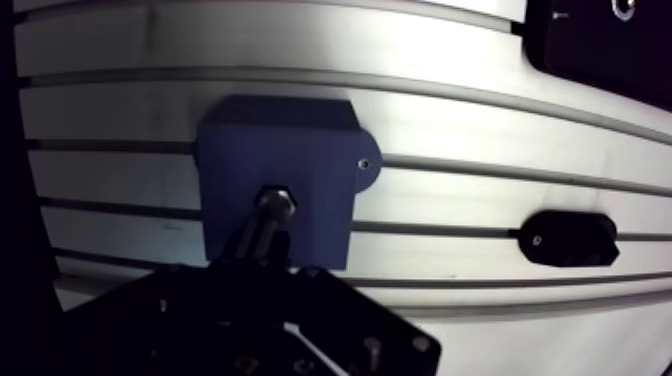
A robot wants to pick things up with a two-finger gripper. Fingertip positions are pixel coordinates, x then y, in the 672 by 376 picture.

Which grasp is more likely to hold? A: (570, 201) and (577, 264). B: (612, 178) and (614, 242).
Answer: A

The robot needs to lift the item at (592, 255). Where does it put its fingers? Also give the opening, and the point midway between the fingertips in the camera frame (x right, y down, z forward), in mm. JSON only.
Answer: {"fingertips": [[566, 271], [587, 193]], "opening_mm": 74, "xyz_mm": [201, 30, 267]}

